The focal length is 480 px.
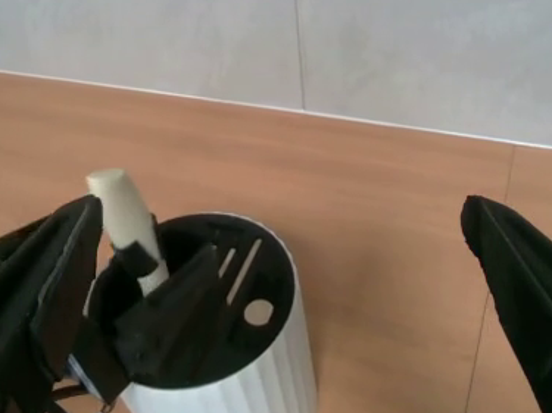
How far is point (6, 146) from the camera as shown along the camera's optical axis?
0.901 meters

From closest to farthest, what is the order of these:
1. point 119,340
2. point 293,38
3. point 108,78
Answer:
point 119,340, point 293,38, point 108,78

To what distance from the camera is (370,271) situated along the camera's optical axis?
583 mm

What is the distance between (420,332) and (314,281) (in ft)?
0.433

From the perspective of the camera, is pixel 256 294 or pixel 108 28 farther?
pixel 108 28

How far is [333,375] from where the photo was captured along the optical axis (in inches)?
19.21

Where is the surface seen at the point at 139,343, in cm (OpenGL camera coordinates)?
(-8.3, -8.3, -28.5)

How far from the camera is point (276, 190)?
0.707 meters

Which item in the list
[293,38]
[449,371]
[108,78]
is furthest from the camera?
[108,78]

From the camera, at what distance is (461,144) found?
68.7 cm

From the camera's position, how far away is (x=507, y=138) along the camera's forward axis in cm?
66.7

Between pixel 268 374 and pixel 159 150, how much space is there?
55.8cm

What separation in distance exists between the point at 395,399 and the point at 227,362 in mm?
233

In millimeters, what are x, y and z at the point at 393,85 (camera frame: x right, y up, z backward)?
(163, 168, -686)

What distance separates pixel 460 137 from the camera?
703 millimetres

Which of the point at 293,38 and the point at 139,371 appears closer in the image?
the point at 139,371

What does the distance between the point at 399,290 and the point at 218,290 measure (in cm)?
29.4

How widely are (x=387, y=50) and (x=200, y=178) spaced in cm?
32.8

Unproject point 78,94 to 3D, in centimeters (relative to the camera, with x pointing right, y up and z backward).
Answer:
(-39.5, 22.4, -94.6)

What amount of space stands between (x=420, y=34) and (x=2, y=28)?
82.2cm

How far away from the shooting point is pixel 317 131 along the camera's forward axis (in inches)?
29.87

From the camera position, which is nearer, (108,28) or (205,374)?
(205,374)

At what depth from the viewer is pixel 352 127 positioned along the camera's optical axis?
74.5cm
